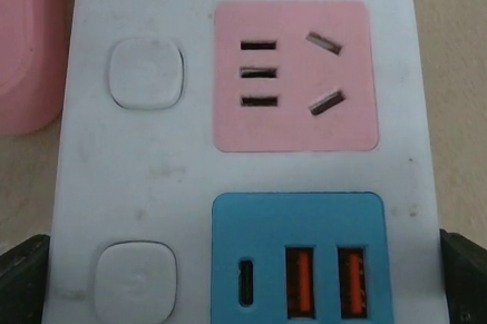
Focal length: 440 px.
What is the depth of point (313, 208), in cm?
8.6
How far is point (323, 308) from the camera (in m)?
0.080
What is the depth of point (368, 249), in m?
0.083
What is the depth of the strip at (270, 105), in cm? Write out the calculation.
True span ~ 7.7 cm
Endpoints: (64, 105), (425, 105)
Span in pixels = 425 - 64 = 361 px
Depth = focal length * true span / span in pixels = 440 * 7.7 / 361 = 9.4 cm
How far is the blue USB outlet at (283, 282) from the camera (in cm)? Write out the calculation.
True span ~ 3.3 cm
Endpoints: (212, 282), (389, 282)
Span in pixels = 389 - 212 = 177 px
Depth = focal length * true span / span in pixels = 440 * 3.3 / 177 = 8.2 cm
